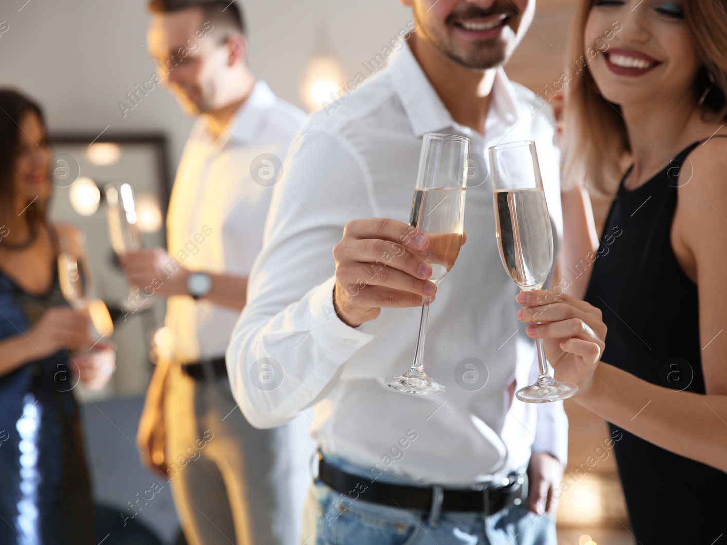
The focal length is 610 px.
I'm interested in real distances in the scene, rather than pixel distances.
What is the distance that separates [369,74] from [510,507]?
2.39m

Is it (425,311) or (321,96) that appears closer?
(425,311)

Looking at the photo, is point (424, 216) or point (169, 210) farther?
point (169, 210)

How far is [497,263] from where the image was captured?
3.35 feet

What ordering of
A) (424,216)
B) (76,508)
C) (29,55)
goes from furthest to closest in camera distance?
(29,55) > (76,508) > (424,216)

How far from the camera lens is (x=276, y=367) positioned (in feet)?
2.91

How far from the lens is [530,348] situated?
1049mm

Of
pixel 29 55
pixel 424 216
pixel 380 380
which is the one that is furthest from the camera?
pixel 29 55

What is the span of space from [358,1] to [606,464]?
97.1 inches

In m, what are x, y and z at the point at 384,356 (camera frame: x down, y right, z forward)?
(0.14, 0.03, 0.97)

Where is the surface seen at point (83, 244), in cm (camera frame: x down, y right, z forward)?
(-13, -128, 279)

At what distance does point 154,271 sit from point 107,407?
173 centimetres

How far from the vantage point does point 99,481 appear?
3.10 meters

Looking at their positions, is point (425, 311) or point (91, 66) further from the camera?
point (91, 66)

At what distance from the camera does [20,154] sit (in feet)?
7.08

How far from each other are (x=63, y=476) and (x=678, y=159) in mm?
2045

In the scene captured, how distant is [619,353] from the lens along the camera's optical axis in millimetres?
1103

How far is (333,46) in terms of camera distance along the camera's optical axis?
3.10 m

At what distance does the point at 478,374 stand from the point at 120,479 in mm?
2710

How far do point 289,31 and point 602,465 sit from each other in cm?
250

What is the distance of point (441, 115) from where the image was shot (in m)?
1.03

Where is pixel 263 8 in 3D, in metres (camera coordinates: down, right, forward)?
(-1.34, -0.51, 3.09)

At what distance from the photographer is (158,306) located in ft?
10.2
